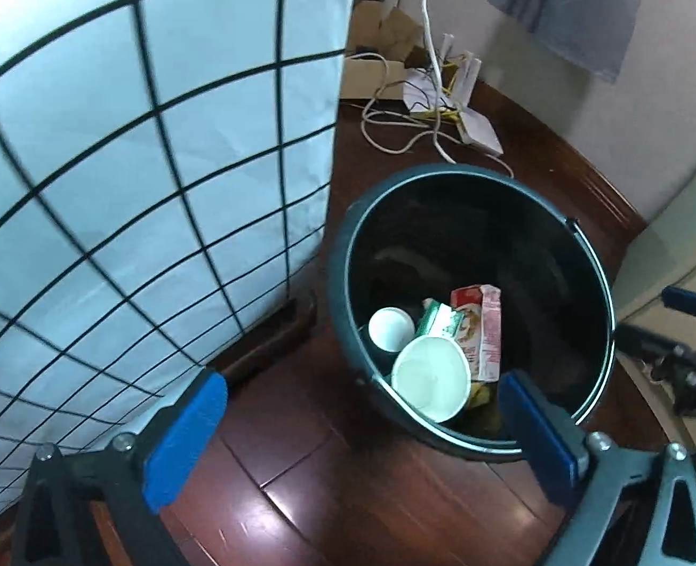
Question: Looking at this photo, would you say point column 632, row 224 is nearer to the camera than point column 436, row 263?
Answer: No.

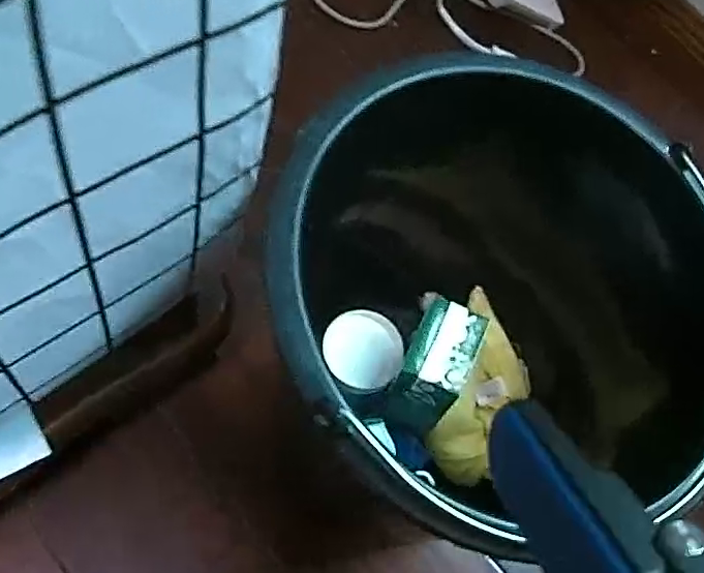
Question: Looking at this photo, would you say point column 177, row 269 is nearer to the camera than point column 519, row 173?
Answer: Yes.

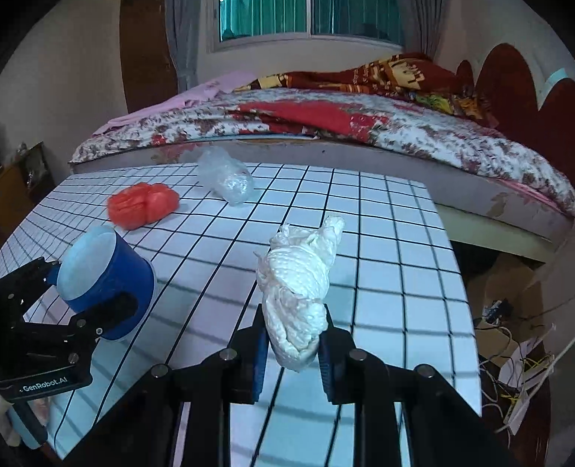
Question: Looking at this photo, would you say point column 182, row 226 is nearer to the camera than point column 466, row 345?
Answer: No.

